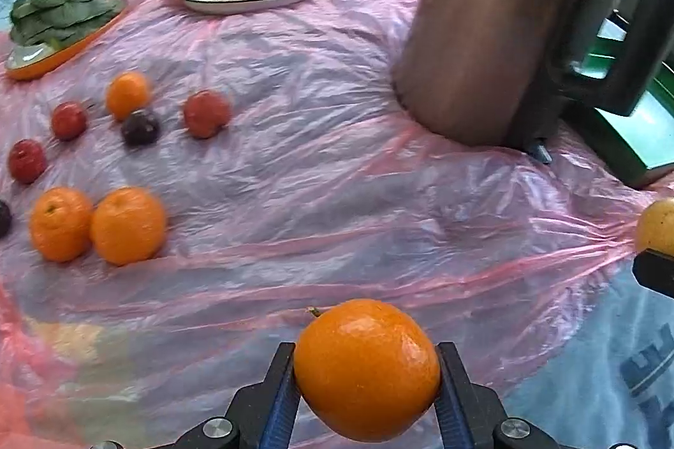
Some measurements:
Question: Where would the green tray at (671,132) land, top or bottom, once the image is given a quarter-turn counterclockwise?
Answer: top

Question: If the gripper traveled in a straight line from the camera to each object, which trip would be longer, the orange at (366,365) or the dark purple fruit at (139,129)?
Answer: the dark purple fruit

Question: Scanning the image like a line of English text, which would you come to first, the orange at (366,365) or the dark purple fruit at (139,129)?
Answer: the dark purple fruit

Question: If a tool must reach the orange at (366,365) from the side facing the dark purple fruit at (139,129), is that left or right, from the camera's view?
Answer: left

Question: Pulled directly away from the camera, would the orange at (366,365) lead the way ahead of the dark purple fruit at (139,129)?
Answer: no

